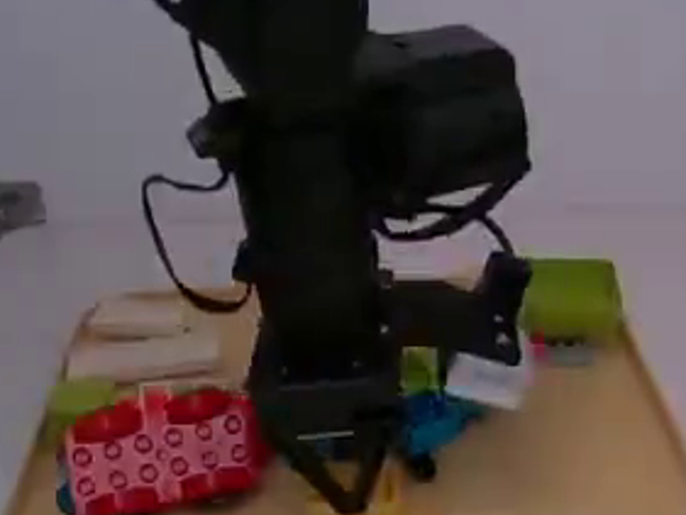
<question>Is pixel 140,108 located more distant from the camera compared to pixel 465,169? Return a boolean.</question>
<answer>true</answer>
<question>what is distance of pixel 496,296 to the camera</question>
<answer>47.0 cm</answer>
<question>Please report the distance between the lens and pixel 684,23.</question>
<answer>75.8 cm</answer>
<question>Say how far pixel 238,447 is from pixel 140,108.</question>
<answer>37.6 cm</answer>
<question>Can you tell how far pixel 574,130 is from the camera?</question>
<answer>80.4 cm</answer>
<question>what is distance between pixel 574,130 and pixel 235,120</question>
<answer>46.7 cm</answer>
